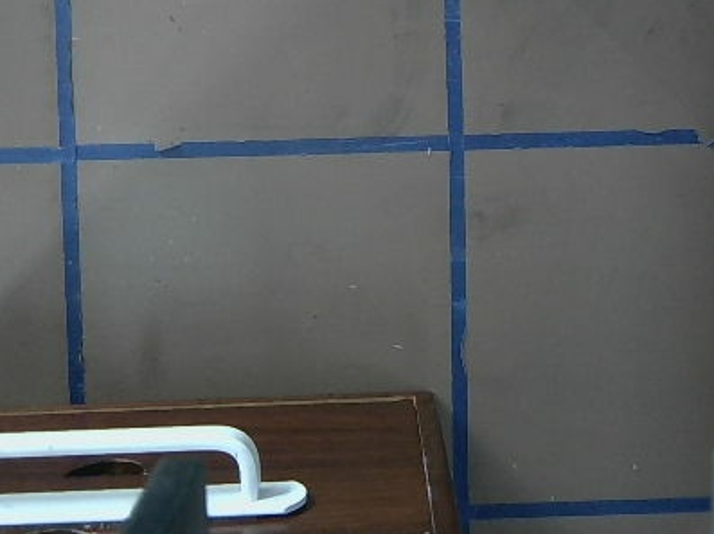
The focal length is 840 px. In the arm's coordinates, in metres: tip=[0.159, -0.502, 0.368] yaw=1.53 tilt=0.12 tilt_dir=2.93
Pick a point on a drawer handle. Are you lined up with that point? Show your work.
Drawer handle: pixel (69, 443)
Spot straight below the gripper: (406, 267)
Error right in the picture ≈ -0.154 m
Error up in the picture ≈ -0.058 m
Picture right, in the arm's axes = (cos(yaw), sin(yaw)) = (cos(1.53), sin(1.53)) = (0.041, 0.999)
Picture up, in the arm's axes = (-sin(yaw), cos(yaw)) = (-0.999, 0.041)
Move = error right × picture right + error up × picture up = -0.154 × (0.041, 0.999) + (-0.058) × (-0.999, 0.041) = (0.052, -0.156) m
New position = tip + move = (0.159, -0.502) + (0.052, -0.156) = (0.211, -0.658) m
Distance to move = √(0.052² + (-0.156)²) = 0.164 m
Lined up (within 0.02 m)? 0.164 ≥ 0.02, so no
